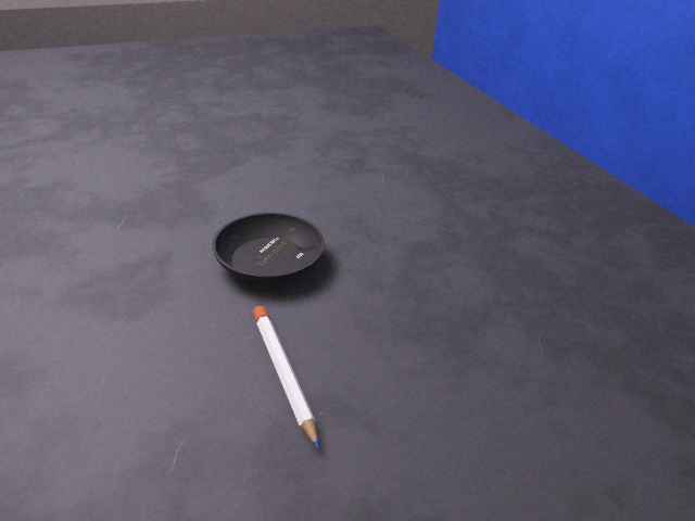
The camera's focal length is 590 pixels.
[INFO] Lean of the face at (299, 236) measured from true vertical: 43 degrees
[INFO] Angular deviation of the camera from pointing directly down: 53 degrees
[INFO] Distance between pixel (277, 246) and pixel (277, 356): 12.3cm
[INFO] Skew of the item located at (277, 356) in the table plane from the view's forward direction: 25 degrees
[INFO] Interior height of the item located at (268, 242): 1.5cm
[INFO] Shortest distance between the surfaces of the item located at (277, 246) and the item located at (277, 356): 2.1cm
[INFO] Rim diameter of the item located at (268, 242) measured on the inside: 7.8cm
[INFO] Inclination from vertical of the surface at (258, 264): 90 degrees
